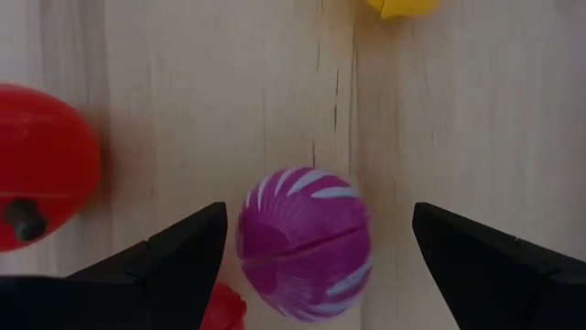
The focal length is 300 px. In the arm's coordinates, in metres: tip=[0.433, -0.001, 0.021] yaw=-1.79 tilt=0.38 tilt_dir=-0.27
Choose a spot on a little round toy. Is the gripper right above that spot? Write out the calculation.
Little round toy: pixel (302, 238)
Spot straight below the gripper: (322, 219)
Gap right in the picture ~ -0.009 m
Gap up in the picture ~ -0.003 m
Picture right, in the arm's axes = (cos(yaw), sin(yaw)) = (cos(-1.79), sin(-1.79)) = (-0.217, -0.976)
Picture up, in the arm's axes = (-sin(yaw), cos(yaw)) = (0.976, -0.217)
Move = gap right * picture right + gap up * picture up = -0.009 * (-0.217, -0.976) + (-0.003) * (0.976, -0.217) = (-0.001, 0.009) m
Goal = tip + move = (0.433, -0.001) + (-0.001, 0.009) = (0.432, 0.008) m
Length of the move = sqrt((-0.001)**2 + 0.009**2) = 0.009 m
Lined up (within 0.02 m)? 0.009 < 0.02, so yes
